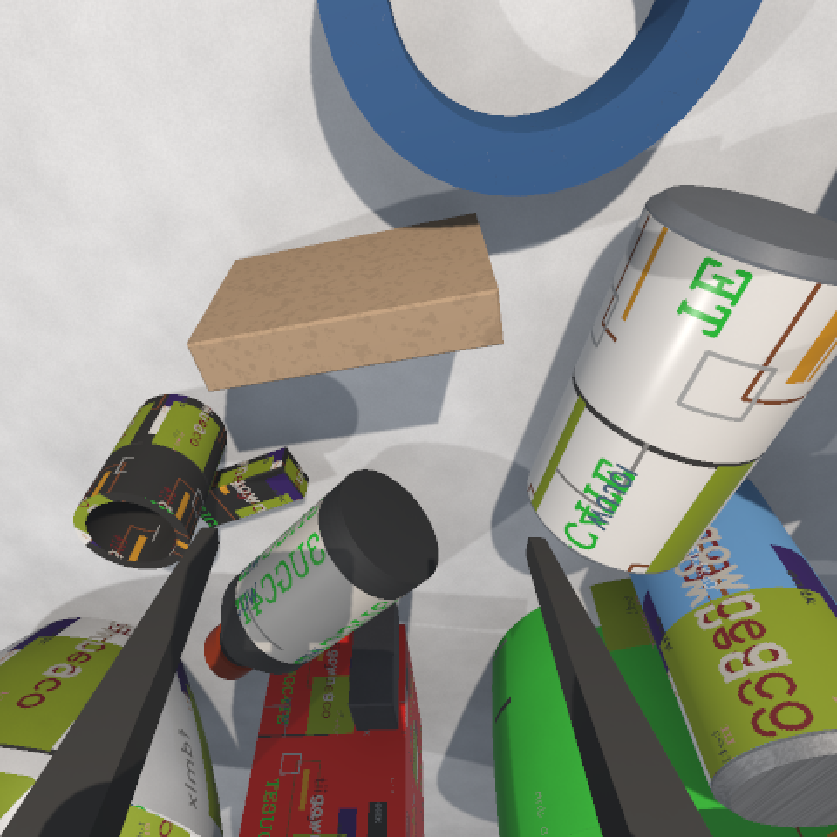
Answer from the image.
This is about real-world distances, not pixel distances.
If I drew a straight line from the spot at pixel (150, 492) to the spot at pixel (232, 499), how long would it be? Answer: about 6.3 cm
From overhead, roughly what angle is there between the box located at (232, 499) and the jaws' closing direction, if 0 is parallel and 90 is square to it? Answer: about 26 deg
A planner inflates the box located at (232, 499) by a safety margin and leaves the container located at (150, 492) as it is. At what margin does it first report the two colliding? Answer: about 0.5 cm
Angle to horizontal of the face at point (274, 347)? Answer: about 0 deg
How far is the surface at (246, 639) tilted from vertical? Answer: about 56 deg
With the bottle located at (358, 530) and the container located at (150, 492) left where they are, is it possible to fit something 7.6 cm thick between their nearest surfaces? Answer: no
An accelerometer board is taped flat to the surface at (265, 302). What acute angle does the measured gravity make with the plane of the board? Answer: about 0 deg
